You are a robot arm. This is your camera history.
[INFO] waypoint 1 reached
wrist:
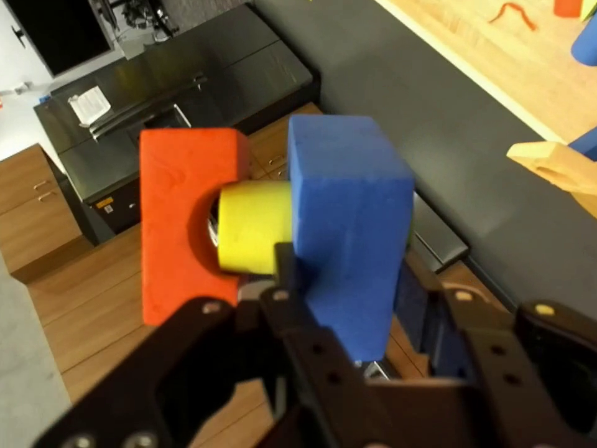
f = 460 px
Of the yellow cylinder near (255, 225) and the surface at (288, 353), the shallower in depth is the surface at (288, 353).
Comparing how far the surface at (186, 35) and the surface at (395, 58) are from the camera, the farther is the surface at (186, 35).
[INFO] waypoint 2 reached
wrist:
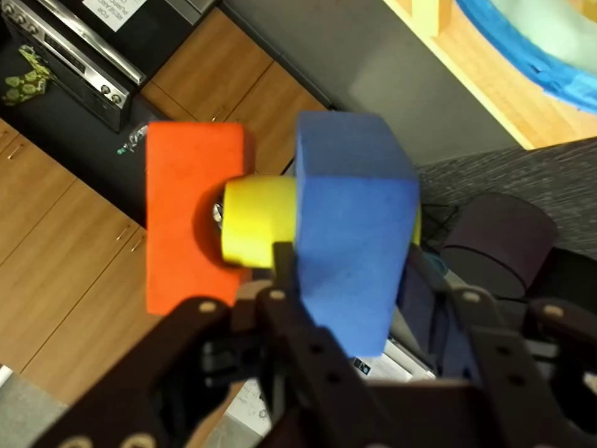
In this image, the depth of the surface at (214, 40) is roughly nine feet.
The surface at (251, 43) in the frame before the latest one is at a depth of ten feet.
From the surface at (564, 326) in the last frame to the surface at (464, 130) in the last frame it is seven feet.
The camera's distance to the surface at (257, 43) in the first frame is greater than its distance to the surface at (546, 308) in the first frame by ten feet.
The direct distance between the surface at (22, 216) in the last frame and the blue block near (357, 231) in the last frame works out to nine feet.
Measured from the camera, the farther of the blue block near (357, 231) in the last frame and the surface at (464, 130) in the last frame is the surface at (464, 130) in the last frame.
